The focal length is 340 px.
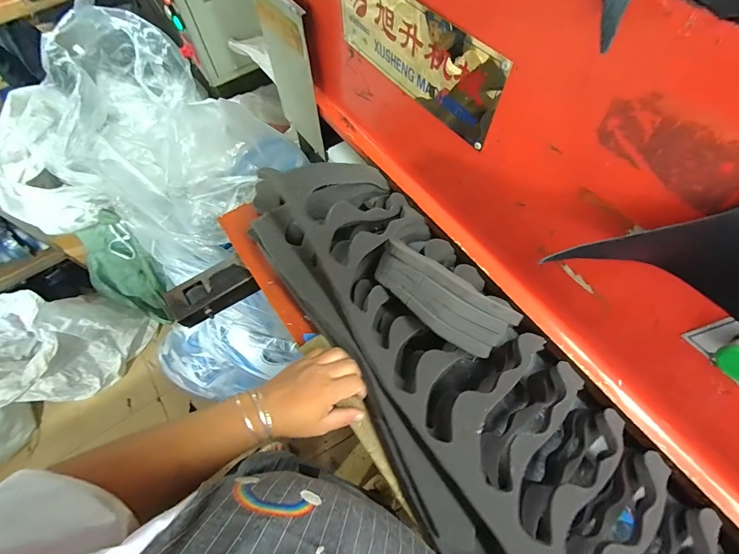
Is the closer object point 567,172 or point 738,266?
point 738,266

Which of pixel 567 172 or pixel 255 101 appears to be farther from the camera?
pixel 255 101

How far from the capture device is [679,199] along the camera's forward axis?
0.249 meters

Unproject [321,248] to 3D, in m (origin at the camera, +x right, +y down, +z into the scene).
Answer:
(-0.061, -0.036, 0.432)

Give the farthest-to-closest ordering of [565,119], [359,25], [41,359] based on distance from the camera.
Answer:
[41,359] > [359,25] > [565,119]

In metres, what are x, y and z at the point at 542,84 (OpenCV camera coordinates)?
(0.148, -0.164, 0.293)

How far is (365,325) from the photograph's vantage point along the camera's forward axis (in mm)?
431

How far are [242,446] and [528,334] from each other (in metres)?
0.366

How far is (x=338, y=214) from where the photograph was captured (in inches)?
18.06

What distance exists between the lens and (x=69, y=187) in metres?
1.031

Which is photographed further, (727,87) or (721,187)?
(721,187)

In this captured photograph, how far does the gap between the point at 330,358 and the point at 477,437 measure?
0.186m

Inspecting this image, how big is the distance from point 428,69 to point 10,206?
50.91 inches

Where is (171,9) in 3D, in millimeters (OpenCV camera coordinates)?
(-505, -683, 875)

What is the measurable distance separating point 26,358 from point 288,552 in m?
1.510

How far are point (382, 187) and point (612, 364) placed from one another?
0.409 meters

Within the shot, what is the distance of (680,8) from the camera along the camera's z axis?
20.2cm

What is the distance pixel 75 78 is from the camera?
1002 mm

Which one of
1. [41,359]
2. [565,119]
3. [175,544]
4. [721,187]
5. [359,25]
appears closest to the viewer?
[175,544]

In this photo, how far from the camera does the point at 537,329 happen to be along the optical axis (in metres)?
0.456

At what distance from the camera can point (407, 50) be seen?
1.331 feet

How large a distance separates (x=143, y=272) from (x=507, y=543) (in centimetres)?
139.0

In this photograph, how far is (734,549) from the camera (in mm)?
364
